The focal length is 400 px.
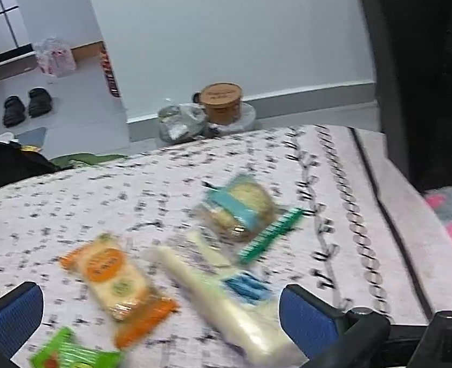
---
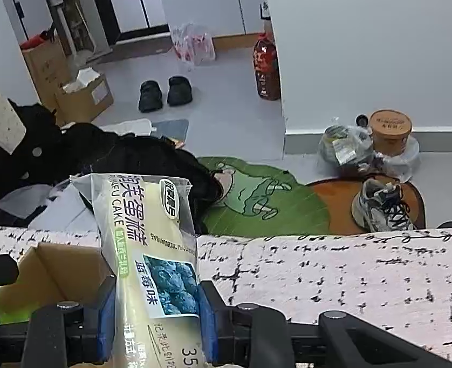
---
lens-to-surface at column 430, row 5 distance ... 101 centimetres.
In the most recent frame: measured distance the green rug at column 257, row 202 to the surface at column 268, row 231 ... 13 centimetres.
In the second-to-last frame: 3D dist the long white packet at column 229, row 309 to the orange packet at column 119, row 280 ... 8 centimetres.
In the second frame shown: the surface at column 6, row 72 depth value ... 151 centimetres.
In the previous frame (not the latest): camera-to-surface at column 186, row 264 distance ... 25 centimetres.
